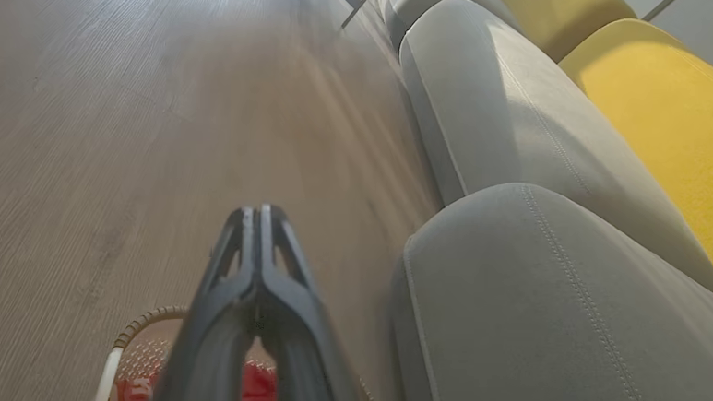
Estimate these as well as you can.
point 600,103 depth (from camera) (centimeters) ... 170
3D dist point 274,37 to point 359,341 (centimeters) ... 93
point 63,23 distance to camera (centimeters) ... 75
